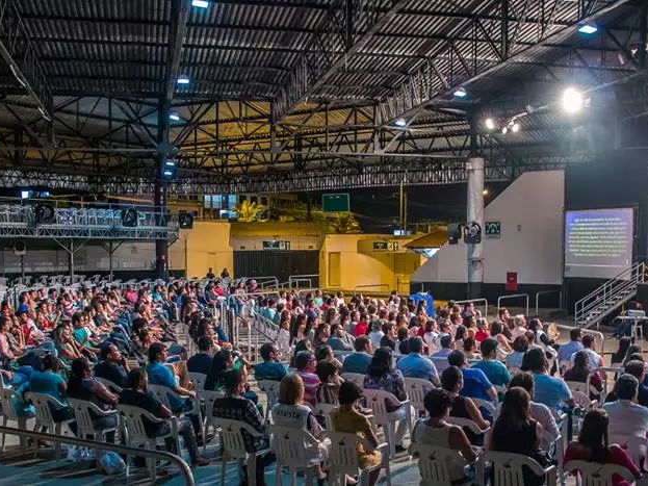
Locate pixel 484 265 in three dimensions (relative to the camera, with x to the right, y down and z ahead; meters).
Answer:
(5.34, 0.76, 22.82)

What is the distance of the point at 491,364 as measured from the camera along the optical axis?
632 centimetres

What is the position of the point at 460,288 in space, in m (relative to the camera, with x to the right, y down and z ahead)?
(4.72, 1.58, 23.74)

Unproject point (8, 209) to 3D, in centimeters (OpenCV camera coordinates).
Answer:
(-979, -104, 2240)

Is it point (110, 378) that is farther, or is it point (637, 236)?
point (637, 236)

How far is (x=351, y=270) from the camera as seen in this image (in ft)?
110

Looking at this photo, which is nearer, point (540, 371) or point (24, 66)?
point (540, 371)

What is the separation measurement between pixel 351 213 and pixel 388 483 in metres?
30.1

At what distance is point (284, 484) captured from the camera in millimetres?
5881

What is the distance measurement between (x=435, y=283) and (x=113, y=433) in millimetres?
18751

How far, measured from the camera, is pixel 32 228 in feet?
75.4

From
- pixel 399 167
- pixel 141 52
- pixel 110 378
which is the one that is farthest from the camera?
pixel 399 167

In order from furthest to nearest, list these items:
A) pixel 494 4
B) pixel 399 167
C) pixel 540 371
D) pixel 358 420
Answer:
pixel 399 167 → pixel 494 4 → pixel 540 371 → pixel 358 420

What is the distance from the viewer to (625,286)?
17.9 meters

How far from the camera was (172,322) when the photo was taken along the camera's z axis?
1607cm

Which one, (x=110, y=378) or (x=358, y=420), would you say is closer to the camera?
(x=358, y=420)

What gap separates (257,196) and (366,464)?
31842 millimetres

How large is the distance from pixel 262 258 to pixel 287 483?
27.7 meters

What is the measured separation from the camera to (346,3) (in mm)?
12166

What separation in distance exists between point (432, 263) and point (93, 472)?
1920 cm

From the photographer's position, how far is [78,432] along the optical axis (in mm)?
6392

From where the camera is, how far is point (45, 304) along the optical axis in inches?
543

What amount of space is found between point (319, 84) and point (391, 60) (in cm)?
252
